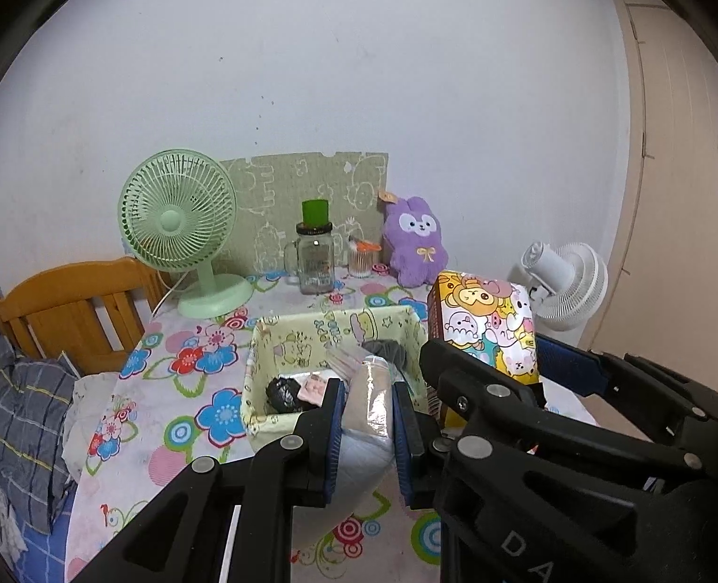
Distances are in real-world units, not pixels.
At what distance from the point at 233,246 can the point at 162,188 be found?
30.3 cm

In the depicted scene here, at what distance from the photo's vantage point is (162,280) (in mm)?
587

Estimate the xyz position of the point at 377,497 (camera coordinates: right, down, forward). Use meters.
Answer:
(0.018, 0.200, 0.231)

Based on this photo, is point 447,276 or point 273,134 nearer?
point 447,276

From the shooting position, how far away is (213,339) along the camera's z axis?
45.3cm

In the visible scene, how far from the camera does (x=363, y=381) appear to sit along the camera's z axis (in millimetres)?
108

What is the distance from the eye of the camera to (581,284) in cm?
63.7

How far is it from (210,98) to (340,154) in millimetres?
336

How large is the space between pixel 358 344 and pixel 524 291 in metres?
0.261

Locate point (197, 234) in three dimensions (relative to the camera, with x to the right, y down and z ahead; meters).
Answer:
(-0.258, -0.096, 0.409)

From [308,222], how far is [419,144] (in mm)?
346

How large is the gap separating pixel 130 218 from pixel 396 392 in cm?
49.2

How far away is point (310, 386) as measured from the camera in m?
0.273

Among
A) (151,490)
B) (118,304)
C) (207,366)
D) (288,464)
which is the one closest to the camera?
(288,464)

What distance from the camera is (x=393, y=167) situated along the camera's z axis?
2.135ft

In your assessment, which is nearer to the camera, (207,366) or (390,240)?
(207,366)

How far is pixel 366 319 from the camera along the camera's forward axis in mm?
357

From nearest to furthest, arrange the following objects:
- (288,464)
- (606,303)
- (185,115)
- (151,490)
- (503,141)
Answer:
(288,464) → (151,490) → (185,115) → (503,141) → (606,303)

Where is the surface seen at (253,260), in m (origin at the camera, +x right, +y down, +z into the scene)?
(-0.257, -0.078, 0.676)

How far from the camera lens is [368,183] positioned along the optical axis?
65.8 cm

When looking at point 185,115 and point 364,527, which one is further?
point 185,115

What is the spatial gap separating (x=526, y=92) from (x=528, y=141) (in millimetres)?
162

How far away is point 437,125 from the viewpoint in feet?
2.029
